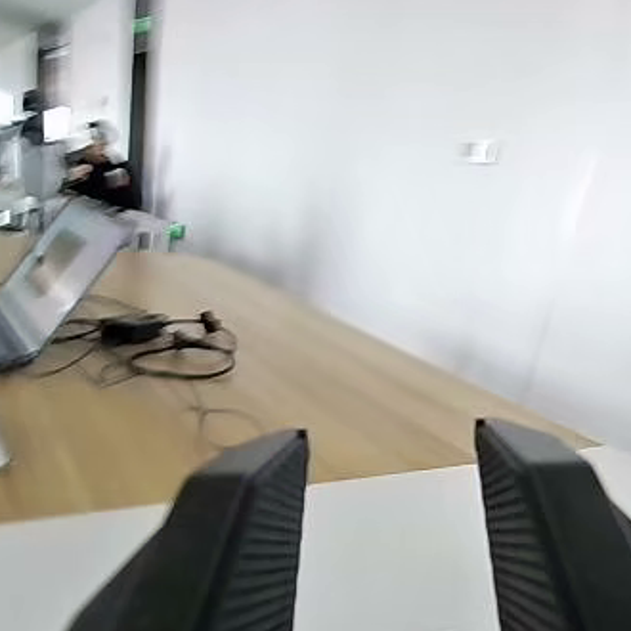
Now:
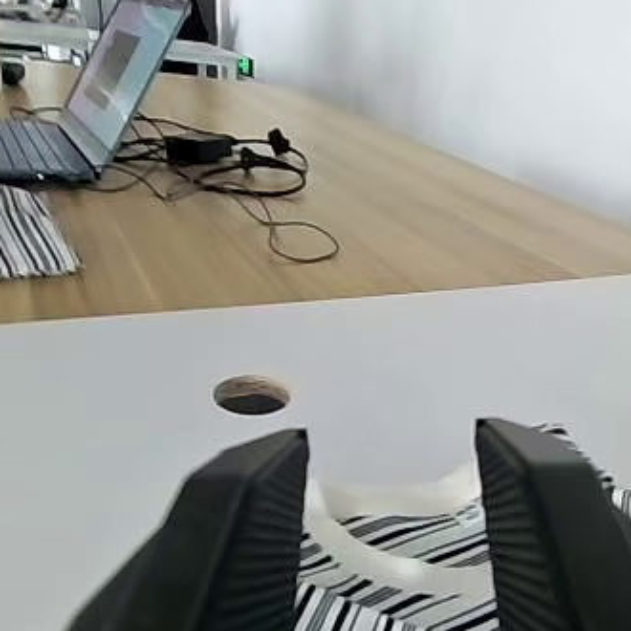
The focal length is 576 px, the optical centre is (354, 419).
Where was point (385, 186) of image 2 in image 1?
[304, 363]
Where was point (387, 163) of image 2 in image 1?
[306, 338]
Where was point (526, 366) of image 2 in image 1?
[432, 557]
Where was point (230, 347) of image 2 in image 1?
hidden
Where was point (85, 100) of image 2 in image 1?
[24, 285]
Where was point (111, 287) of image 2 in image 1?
[40, 485]
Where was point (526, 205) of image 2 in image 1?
[430, 381]
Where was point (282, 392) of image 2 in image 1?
hidden
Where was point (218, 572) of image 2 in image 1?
on the gripper
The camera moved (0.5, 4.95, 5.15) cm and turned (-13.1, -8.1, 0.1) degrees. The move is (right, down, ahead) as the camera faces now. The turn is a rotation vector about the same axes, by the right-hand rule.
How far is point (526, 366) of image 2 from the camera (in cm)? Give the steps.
Match in image 1: (432, 557)
Lens distortion: small
With the camera's turn undone = (432, 557) rotated by (13.1, 8.1, -0.1) degrees = (514, 424)
Parallax in y = 424 - 366 = 58 px
Pixels from centre = 424 - 419 = 5 px
Depth = (focal length · move down - pixels from centre · move ahead) / parallax = (576 · 4.95 - 5 · 5.15) / 58 = (2851.2 - 25.75) / 58 = 2825.45 / 58 = 48.7 cm
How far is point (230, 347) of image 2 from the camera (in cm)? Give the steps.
Match in image 1: hidden, so can't triangulate
Estimated depth ≈ 42.7 cm
